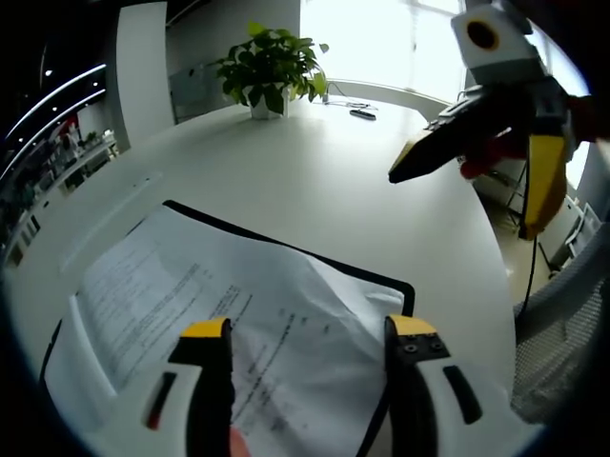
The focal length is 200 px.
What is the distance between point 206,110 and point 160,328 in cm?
315.9

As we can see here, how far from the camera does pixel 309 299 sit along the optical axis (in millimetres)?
128

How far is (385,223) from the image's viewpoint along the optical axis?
0.204 meters

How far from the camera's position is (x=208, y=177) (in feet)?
0.927

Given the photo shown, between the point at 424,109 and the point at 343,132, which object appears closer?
the point at 343,132

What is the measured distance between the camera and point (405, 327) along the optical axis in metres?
0.083

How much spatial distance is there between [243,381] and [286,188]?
0.216 metres

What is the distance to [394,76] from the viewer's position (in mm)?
1473

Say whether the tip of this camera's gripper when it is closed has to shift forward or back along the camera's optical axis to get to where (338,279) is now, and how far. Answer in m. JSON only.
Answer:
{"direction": "forward", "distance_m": 0.027}

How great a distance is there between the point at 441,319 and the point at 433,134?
0.138 m

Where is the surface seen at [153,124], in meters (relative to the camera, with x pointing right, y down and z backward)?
(-1.963, -1.333, -1.735)

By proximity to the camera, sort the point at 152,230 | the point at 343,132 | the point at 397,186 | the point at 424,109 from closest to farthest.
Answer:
the point at 152,230 → the point at 397,186 → the point at 343,132 → the point at 424,109

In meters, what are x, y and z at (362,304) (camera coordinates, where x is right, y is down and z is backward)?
(0.037, 0.051, -0.125)

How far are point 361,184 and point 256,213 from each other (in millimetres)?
146

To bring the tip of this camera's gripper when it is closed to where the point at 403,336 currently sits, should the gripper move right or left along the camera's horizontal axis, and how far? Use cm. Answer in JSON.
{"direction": "right", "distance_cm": 4.1}

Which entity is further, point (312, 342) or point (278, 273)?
point (278, 273)

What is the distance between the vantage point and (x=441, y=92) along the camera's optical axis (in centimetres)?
135.5

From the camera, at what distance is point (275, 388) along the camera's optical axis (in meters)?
0.085

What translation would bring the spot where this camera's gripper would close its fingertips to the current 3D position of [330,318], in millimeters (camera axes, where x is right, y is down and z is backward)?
(11, -2, -2)

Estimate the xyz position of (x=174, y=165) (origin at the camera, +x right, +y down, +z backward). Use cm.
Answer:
(-27.9, -13.3, -34.0)

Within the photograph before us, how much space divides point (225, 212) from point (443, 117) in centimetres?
23.6

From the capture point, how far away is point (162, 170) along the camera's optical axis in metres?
0.324

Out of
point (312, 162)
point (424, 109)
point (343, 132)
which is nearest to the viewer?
point (312, 162)

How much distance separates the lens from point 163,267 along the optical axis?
0.147 metres

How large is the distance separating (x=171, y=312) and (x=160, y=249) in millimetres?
79

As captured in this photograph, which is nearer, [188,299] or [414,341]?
[414,341]

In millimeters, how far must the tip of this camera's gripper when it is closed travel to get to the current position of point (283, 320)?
19
